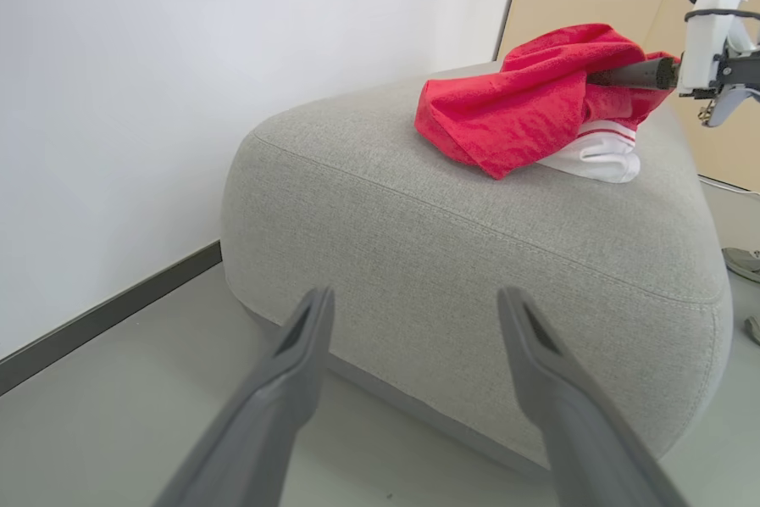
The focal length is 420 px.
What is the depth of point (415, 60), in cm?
112.4
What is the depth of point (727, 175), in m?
1.610
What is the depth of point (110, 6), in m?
0.441
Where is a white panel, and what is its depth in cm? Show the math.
Location: (598, 156)
Edge pixels: (586, 177), (599, 120)
Size in pixels = sqrt((599 - 586)**2 + (177 - 120)**2) = 58 px
Actual size ~ 5.5 cm
Depth = focal length * actual size / size in pixels = 420 * 5.5 / 58 = 39.8 cm
